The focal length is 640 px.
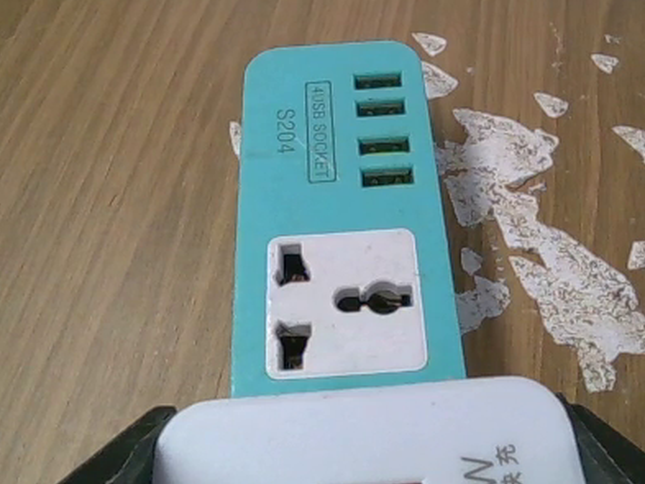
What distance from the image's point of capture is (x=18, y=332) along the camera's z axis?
6.99 inches

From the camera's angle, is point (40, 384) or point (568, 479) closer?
point (568, 479)

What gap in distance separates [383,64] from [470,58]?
0.177ft

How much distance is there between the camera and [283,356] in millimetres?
137

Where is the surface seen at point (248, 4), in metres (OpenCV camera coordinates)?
(-0.027, -0.087, 0.233)

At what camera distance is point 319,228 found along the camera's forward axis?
150 mm

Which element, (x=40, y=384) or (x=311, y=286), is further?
(x=40, y=384)

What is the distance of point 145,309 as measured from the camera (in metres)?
0.178

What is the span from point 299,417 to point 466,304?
101 mm

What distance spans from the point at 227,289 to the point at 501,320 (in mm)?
74

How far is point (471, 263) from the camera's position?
0.175m

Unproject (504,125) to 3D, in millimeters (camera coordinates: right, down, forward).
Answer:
(57, -36, 197)

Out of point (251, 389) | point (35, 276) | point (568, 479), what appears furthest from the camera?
point (35, 276)

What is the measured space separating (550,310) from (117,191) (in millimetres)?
130

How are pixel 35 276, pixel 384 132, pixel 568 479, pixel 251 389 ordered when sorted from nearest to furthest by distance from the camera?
pixel 568 479 → pixel 251 389 → pixel 384 132 → pixel 35 276

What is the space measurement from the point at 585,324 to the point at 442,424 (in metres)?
0.103

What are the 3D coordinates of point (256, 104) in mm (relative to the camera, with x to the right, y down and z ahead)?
(-17, -36, 169)

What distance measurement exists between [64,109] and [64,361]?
8.8cm

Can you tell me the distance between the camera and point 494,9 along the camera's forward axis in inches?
8.74

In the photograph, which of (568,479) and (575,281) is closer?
(568,479)

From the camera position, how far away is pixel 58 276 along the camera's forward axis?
18.5 centimetres

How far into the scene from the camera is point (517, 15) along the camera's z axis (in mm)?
219

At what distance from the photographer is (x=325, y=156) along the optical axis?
0.522 feet
